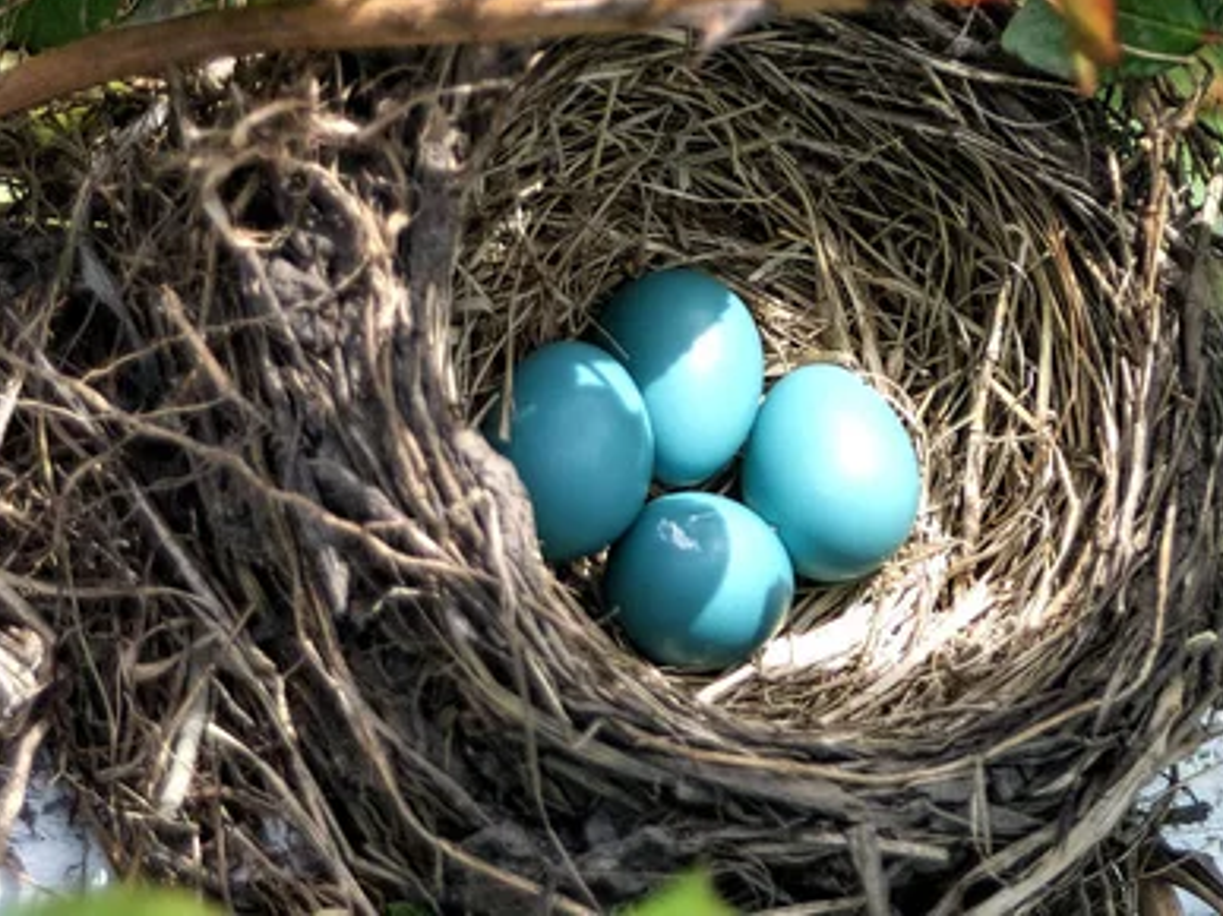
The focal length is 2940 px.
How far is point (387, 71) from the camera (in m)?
0.303
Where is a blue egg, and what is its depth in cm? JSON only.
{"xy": [832, 472], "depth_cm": 36.5}
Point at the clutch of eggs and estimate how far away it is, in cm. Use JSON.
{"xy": [684, 443], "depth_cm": 36.8}
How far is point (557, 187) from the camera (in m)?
0.353
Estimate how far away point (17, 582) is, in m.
0.304
